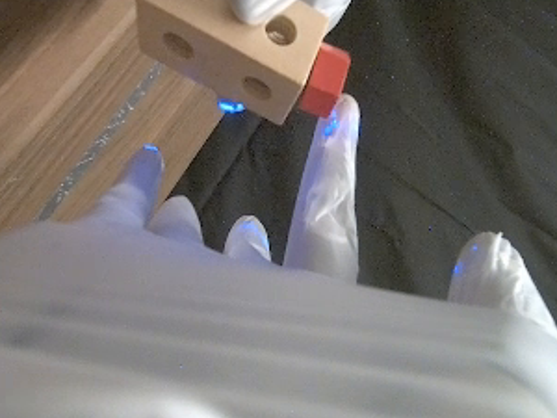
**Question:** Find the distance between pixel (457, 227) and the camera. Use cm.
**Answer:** Roughly 67.0 centimetres from the viewpoint.

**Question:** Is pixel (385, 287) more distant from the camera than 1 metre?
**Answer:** no

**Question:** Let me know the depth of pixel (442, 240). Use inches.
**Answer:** Estimated at 26.0 inches.

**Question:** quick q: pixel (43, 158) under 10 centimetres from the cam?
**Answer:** no

